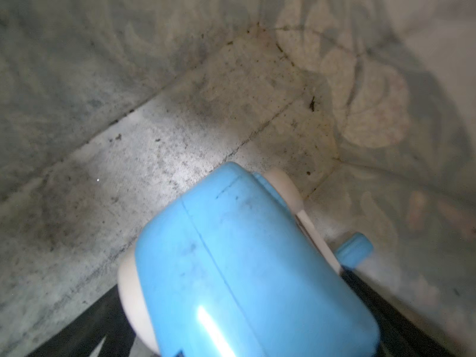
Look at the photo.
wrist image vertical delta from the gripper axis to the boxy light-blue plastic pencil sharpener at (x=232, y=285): Up by 0.031 metres.
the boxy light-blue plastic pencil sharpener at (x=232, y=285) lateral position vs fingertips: Left by 0.004 metres.
